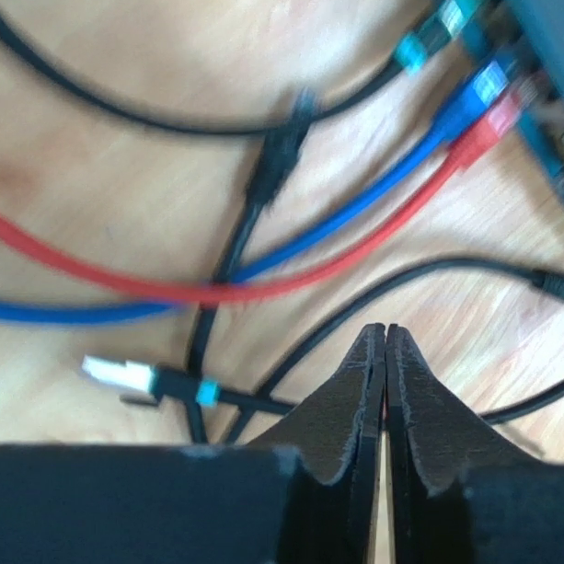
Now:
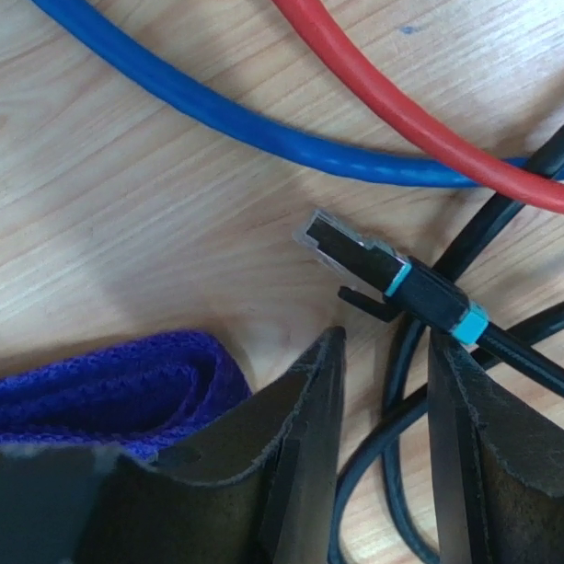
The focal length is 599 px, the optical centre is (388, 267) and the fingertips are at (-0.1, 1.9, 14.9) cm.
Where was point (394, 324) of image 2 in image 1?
[171, 407]
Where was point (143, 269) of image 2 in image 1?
out of view
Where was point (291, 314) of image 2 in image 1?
[103, 421]
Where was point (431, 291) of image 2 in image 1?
[177, 380]
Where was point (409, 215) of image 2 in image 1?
[158, 334]
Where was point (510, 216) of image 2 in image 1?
[213, 315]
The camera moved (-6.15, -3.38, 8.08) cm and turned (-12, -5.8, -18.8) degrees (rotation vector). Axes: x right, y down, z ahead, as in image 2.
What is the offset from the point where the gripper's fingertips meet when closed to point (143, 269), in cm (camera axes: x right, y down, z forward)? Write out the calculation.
In image 1: out of view, so can't triangulate
Depth ≈ 13.0 cm
Right of the camera = (x − centre x) × depth / focal length = (143 − 388) × 13.0 / 599 = -5.3 cm
Down from the camera = (y − centre y) × depth / focal length = (269 − 267) × 13.0 / 599 = 0.0 cm
Offset = (right, down, depth) − fingertips = (-5.3, 0.0, 13.0) − (-0.1, 1.9, 14.9) = (-5.2, -1.9, -1.9) cm
Between the fingers? no
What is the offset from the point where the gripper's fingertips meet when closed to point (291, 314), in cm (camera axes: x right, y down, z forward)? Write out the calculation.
In image 1: (103, 421)
Lens distortion: small
Without the rotation = (103, 421) rotated by (12, 5.8, 18.8) degrees = (165, 207)
Parallax in x = 165 − 291 = -126 px
Pixels from centre = 165 − 388 = -223 px
Depth = (focal length × move right − pixels from centre × move ahead) / parallax = (599 × (-6.15) − (-223) × 8.08) / (-126) = (-3683.85 − (-1801.84)) / (-126) = -1882.01 / (-126) = 14.9 cm
Right of the camera = (x − centre x) × depth / focal length = (291 − 388) × 14.9 / 599 = -2.4 cm
Down from the camera = (y − centre y) × depth / focal length = (314 − 267) × 14.9 / 599 = 1.2 cm
Offset = (right, down, depth) − fingertips = (-2.4, 1.2, 14.9) − (-0.1, 1.9, 14.9) = (-2.3, -0.7, 0.0) cm
Between the fingers? maybe
